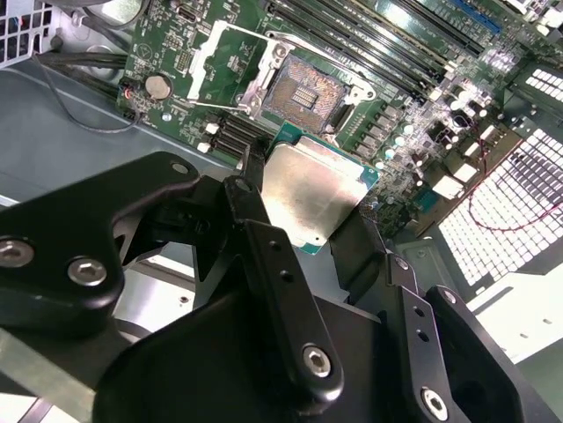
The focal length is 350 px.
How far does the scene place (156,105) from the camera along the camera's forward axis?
30.5cm

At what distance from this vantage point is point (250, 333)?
0.072 metres

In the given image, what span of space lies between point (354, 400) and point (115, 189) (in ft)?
0.233

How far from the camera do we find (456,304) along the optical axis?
0.361 feet

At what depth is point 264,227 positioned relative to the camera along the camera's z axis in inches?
3.65

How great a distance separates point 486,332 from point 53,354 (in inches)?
4.26

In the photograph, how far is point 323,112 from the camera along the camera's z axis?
301mm

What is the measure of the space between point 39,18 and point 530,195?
1.275ft

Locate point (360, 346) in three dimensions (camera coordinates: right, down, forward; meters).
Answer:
(0.019, 0.033, 0.082)

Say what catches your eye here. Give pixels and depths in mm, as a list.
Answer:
- cpu cover (221, 62): 282 mm

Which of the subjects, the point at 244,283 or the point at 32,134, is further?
the point at 32,134

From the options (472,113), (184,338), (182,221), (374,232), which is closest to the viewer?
(184,338)

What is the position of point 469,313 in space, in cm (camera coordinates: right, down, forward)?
(5.9, 3.2, 10.7)

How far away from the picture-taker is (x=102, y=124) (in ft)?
0.937

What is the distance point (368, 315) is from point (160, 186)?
6.6 centimetres

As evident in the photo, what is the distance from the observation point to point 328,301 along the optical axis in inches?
3.61

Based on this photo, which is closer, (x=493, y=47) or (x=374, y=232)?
(x=374, y=232)

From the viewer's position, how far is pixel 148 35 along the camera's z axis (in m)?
0.272
